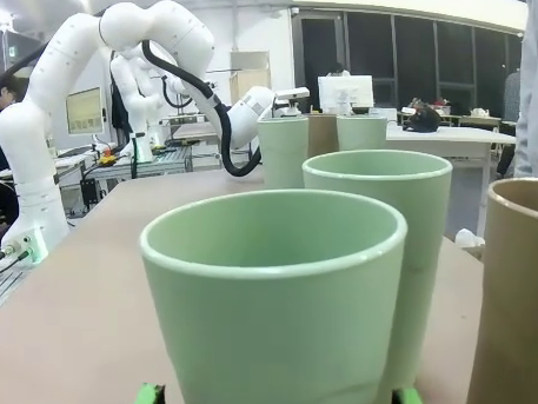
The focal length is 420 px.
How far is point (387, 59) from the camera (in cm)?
542.3
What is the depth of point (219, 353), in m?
0.116
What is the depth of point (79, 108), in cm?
306.9
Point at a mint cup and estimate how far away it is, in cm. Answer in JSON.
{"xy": [274, 283], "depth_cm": 10.2}
